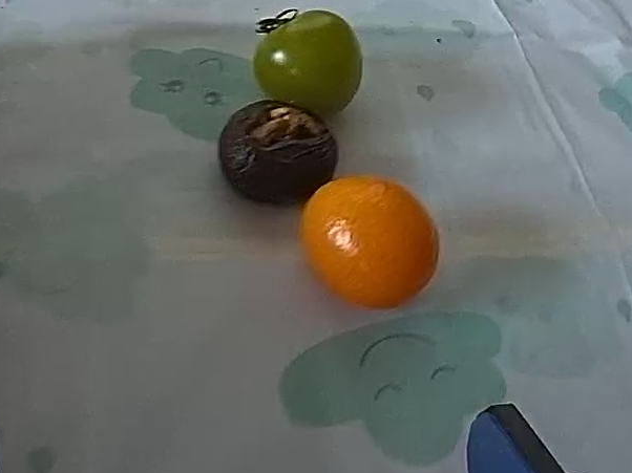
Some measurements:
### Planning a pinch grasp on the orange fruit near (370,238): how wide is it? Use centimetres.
Around 3.8 centimetres across.

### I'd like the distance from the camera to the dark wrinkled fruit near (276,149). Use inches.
Around 7.4 inches.

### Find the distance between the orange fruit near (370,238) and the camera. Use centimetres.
About 16.3 centimetres from the camera.

